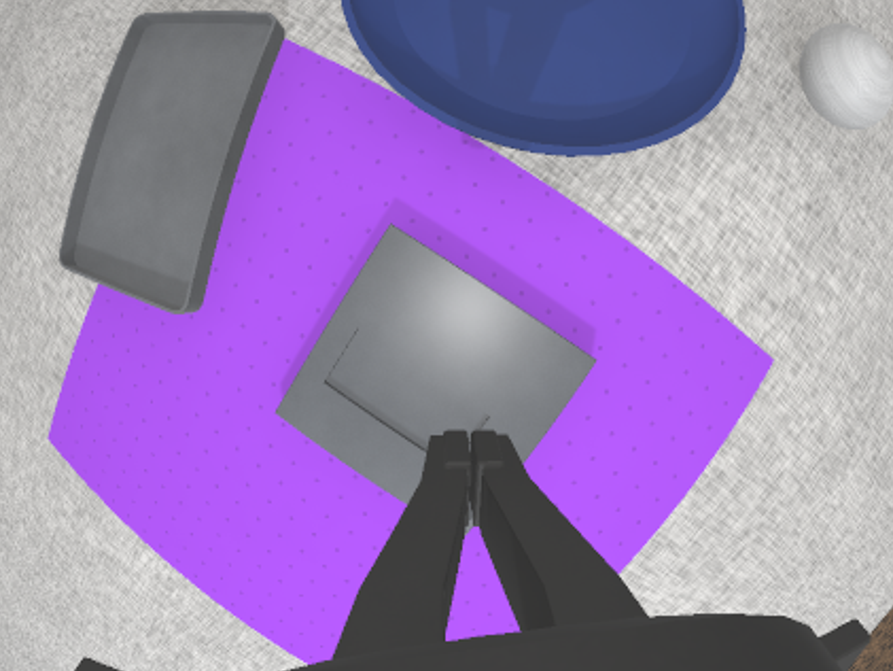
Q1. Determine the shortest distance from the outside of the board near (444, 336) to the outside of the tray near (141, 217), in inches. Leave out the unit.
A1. 2.6

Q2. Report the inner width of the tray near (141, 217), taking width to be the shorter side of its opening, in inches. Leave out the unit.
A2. 4.2

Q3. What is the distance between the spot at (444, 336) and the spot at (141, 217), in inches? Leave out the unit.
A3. 7.0

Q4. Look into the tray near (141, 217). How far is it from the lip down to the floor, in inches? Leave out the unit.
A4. 0.5

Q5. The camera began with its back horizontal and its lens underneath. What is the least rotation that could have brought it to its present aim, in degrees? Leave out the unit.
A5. 7

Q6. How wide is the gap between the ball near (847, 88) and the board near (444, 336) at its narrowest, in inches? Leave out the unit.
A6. 6.9

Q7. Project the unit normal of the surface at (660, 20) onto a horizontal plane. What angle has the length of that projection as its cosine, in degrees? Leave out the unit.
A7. 90

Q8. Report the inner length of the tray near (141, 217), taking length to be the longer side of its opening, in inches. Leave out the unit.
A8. 6.2

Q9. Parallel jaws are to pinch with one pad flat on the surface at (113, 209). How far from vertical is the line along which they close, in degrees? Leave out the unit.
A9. 0

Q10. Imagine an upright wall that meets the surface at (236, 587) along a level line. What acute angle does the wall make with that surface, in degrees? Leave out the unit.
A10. 90

